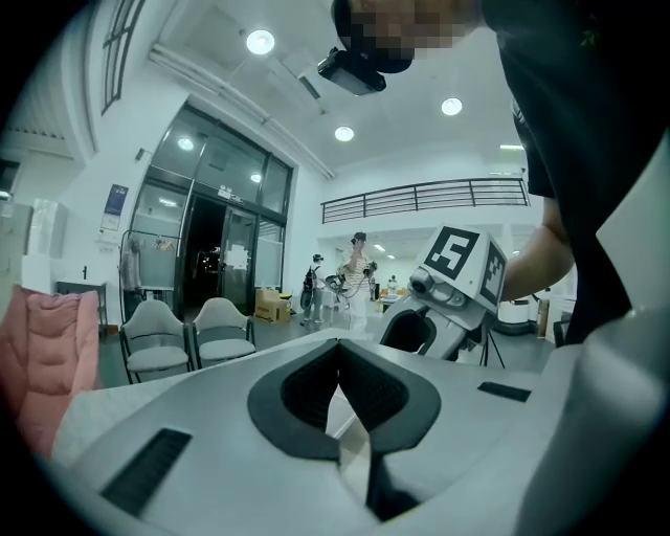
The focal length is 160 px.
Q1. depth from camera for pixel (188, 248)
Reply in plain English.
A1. From where the picture was taken, pixel (188, 248) is about 97.2 in away.

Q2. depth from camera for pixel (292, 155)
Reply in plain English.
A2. From where the picture was taken, pixel (292, 155) is about 169.5 in away.

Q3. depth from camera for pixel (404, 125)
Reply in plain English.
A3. From where the picture was taken, pixel (404, 125) is about 149.4 in away.

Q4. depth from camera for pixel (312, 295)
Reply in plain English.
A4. From where the picture was taken, pixel (312, 295) is about 139.2 in away.

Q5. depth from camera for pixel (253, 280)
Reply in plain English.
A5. From where the picture was taken, pixel (253, 280) is about 147.3 in away.

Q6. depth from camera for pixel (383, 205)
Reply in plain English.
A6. From where the picture was taken, pixel (383, 205) is about 179.6 in away.

